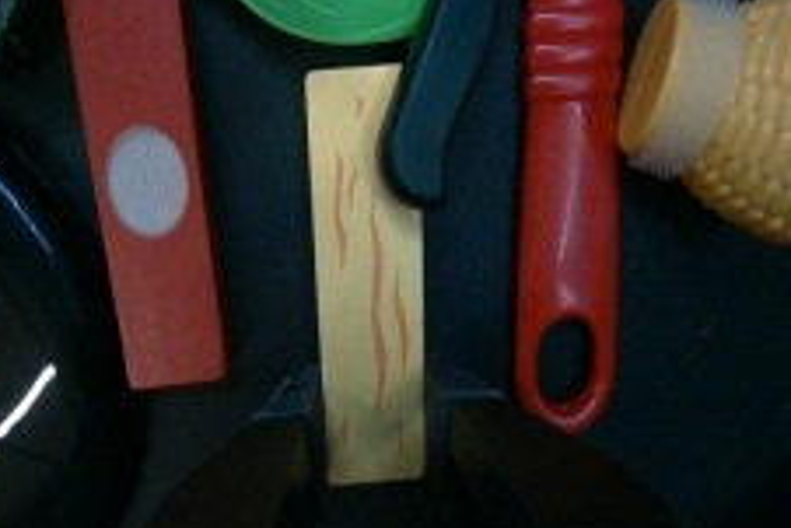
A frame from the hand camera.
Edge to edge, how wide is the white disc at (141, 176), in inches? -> 0.7
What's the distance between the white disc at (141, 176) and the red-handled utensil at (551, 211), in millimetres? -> 91
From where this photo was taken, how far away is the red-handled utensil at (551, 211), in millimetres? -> 123
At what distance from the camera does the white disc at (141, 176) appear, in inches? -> 4.8
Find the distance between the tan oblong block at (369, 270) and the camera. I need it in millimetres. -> 124
